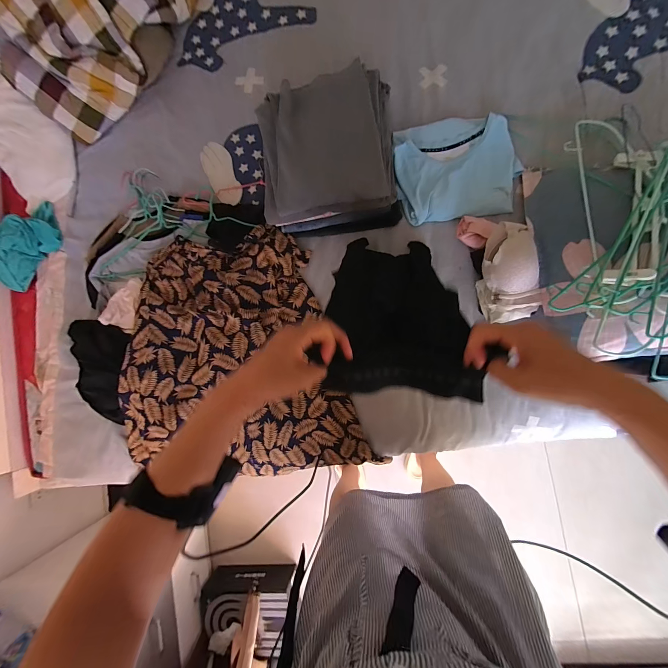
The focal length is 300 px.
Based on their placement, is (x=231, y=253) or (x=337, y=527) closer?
(x=337, y=527)

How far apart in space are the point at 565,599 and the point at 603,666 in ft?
0.58

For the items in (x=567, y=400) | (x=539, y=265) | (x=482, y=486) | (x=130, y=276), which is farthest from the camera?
(x=482, y=486)

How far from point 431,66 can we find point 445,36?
0.07 m

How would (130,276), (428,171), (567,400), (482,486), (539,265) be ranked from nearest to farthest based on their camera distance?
(567,400) < (539,265) < (428,171) < (130,276) < (482,486)

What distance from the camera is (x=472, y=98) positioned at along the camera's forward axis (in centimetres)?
73.6

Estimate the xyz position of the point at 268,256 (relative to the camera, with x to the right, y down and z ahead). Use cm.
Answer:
(-16.5, -19.7, 76.3)

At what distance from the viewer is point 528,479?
105.4cm

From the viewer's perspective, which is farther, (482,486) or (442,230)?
(482,486)

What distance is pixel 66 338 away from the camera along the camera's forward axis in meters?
0.87

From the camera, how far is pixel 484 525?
0.60 m

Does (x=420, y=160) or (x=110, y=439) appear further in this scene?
(x=110, y=439)

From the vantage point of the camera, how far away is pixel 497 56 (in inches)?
28.52

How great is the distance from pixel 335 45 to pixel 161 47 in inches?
18.81

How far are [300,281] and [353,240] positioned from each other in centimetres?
17.0

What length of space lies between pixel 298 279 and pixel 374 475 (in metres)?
0.83

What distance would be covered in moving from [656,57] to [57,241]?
5.168 feet

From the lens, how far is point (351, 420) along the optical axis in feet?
2.44

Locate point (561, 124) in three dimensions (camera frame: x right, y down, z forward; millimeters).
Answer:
(529, -487, 698)

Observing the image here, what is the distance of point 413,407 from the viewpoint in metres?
0.73

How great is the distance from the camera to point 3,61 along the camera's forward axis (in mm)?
776

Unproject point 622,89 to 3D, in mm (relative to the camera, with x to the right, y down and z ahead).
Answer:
(648, -550, 676)

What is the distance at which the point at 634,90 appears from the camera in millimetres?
671
